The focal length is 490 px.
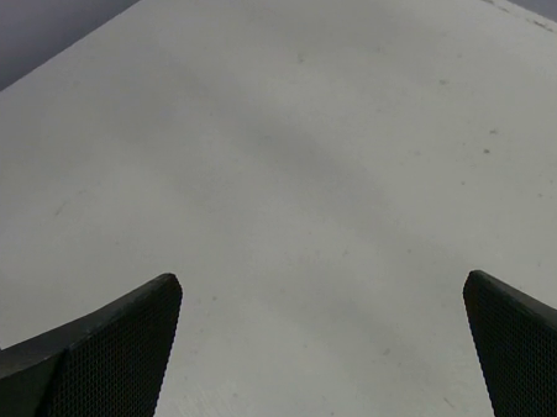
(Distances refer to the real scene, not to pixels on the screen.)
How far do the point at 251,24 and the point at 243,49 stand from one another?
0.169ft

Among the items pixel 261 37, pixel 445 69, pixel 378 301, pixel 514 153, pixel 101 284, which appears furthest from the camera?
pixel 261 37

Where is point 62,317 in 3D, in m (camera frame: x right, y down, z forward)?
(-0.213, 0.109, 0.501)

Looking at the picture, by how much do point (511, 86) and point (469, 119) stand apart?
0.066m

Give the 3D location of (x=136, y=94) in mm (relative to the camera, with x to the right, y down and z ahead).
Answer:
(-183, -148, 652)

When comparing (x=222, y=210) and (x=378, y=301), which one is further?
(x=222, y=210)

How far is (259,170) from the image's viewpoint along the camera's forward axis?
0.539 meters

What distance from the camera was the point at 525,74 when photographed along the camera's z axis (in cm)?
52.3

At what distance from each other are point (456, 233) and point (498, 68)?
224 millimetres

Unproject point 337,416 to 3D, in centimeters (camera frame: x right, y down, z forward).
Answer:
(4.8, 16.9, 39.0)

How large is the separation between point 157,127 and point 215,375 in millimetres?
317

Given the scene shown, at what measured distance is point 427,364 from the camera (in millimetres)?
392

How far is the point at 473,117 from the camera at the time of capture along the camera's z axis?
1.670 feet

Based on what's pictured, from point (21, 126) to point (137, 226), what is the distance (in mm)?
260

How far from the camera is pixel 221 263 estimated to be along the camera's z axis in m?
0.490

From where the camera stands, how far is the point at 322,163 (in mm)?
524

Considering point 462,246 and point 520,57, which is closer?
point 462,246

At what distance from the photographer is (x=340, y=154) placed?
52.5cm

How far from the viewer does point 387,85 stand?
56.1cm

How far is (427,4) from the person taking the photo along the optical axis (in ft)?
2.028

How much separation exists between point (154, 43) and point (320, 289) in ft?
1.468

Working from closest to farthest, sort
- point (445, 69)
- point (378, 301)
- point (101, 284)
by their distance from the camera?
1. point (378, 301)
2. point (101, 284)
3. point (445, 69)

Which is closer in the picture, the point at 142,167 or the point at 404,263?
the point at 404,263
